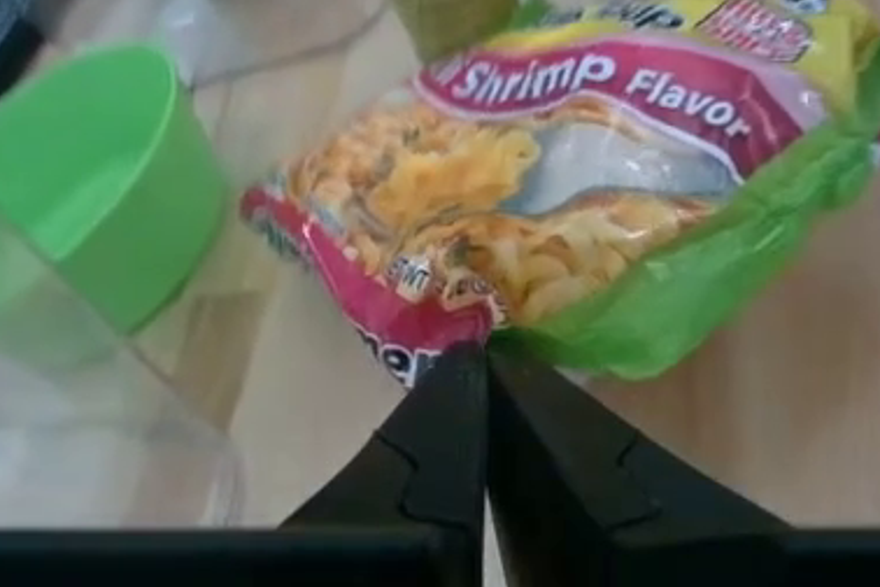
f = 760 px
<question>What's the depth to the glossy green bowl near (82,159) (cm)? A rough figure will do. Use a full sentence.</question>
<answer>Relative to the camera, the glossy green bowl near (82,159) sits at a depth of 31 cm.</answer>
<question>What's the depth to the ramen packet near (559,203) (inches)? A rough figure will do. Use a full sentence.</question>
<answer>From the lens, the ramen packet near (559,203) is about 5 in away.</answer>
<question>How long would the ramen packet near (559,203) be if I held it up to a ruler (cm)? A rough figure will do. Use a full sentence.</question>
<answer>The longest visible dimension of the ramen packet near (559,203) is 11 cm.</answer>
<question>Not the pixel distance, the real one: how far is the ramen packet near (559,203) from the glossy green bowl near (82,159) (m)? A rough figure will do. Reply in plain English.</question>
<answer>Straight-line distance, the ramen packet near (559,203) to the glossy green bowl near (82,159): 0.24 m.</answer>
